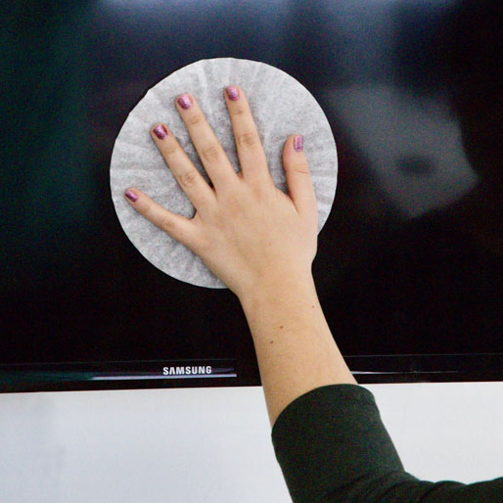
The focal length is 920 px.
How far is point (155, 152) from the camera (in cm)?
78.6
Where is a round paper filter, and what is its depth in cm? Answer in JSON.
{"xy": [206, 88], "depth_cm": 78.7}
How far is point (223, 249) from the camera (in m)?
0.76
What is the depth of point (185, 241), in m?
0.78
